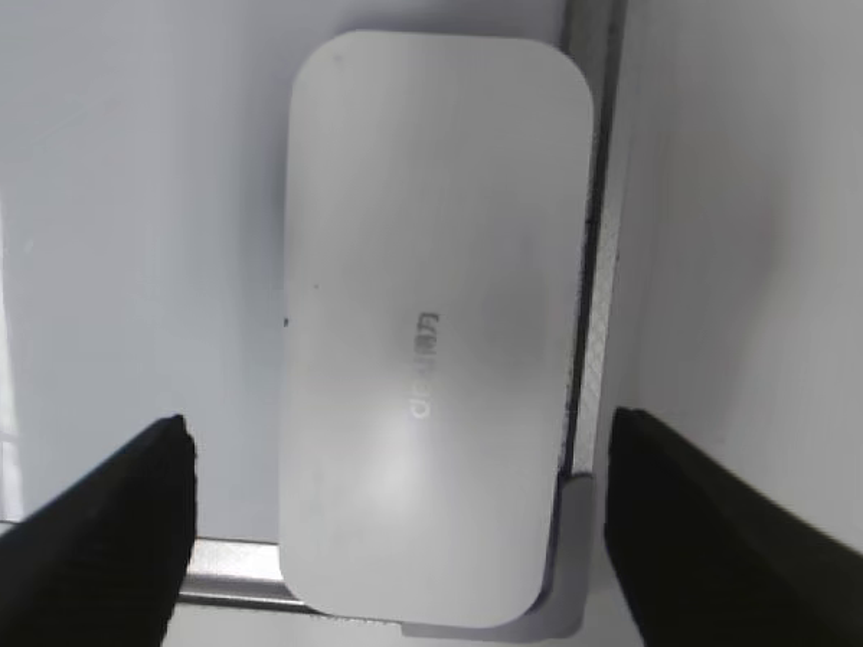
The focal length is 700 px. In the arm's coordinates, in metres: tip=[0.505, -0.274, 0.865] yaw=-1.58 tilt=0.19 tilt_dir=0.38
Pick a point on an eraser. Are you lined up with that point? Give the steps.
Eraser: at (431, 330)
Where the gripper would land: (406, 393)
Gap right in the image: about 0.006 m
Gap up in the image: about 0.014 m
Image right, in the arm's axes = (cos(yaw), sin(yaw)) = (cos(-1.58), sin(-1.58)) = (-0.009, -1.000)
Image up, in the arm's axes = (-sin(yaw), cos(yaw)) = (1.000, -0.009)
Move = gap right * image right + gap up * image up = 0.006 * (-0.009, -1.000) + 0.014 * (1.000, -0.009) = (0.014, -0.006) m
Goal = tip + move = (0.505, -0.274) + (0.014, -0.006) = (0.519, -0.280) m
Distance to move = sqrt(0.014^2 + (-0.006)^2) = 0.015 m
Lined up (within 0.02 m)? 0.015 < 0.02, so yes
